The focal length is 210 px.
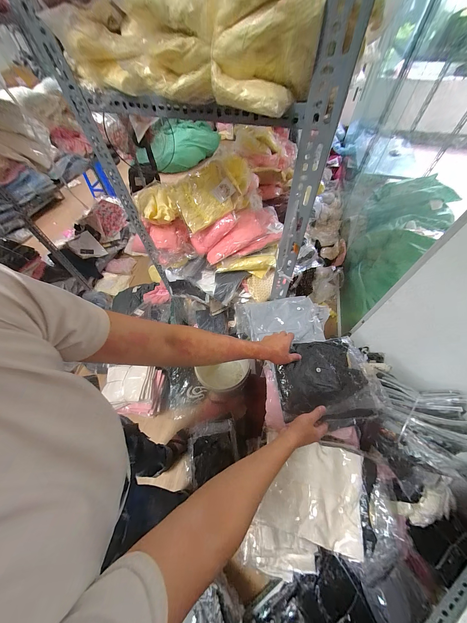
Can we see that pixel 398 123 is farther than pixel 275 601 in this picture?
Yes

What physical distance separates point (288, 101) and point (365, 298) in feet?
4.846

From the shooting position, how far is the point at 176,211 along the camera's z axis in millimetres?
749

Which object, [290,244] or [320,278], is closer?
[290,244]

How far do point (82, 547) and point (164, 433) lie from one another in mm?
1133

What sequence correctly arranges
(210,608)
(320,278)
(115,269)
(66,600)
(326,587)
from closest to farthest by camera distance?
1. (66,600)
2. (210,608)
3. (326,587)
4. (320,278)
5. (115,269)

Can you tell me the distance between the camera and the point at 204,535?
0.865ft

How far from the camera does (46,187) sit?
126.1cm

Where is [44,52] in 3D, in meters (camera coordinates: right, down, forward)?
(-0.402, -0.550, 0.437)

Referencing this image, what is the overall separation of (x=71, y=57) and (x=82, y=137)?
1.475 meters

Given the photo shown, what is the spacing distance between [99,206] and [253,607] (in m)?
2.758

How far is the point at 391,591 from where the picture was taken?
75.1 cm

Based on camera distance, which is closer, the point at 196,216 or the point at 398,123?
the point at 196,216

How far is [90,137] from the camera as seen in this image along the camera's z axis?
1.801 feet

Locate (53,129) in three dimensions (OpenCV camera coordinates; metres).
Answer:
(-1.229, -1.238, 1.403)

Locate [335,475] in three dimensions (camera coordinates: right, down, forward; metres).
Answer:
(0.271, 0.435, 0.546)

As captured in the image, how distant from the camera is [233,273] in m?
0.853

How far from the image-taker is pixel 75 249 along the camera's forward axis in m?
1.813

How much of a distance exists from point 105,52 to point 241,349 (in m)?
0.649

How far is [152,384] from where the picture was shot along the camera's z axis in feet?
3.900

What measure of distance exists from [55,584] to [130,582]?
6.7 centimetres

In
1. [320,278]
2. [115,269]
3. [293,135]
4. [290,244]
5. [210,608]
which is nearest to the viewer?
[290,244]

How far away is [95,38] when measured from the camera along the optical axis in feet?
1.263
